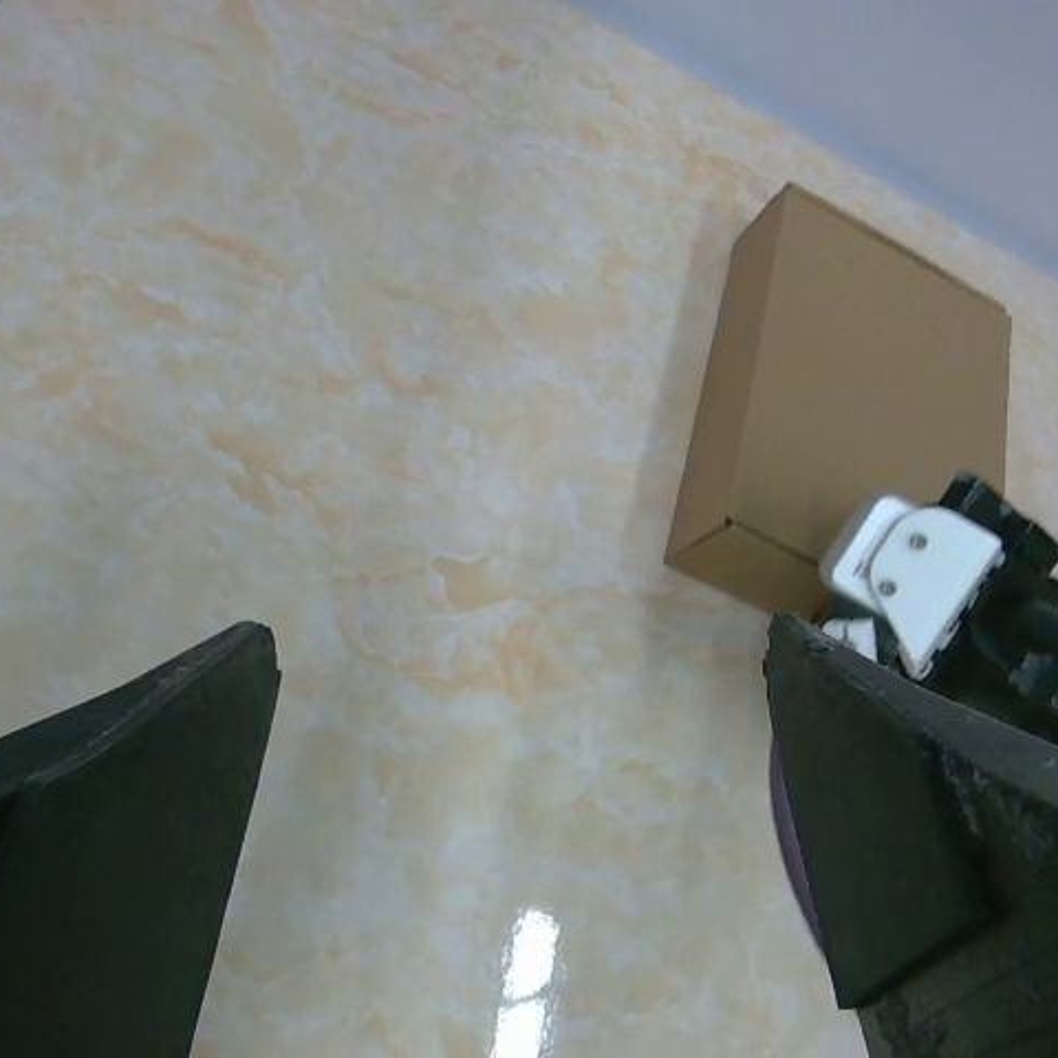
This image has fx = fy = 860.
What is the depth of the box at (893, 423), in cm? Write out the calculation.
Actual span ≈ 18.9 cm
Edges: (706, 381), (1003, 448)
Apparent span = √((1003 − 706)² + (448 − 381)²) = 304 px
Depth = focal length × actual span ÷ apparent span = 860 × 18.9 ÷ 304 = 53.5 cm
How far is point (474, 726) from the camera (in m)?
0.405
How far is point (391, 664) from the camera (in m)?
0.401
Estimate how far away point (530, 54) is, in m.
0.594
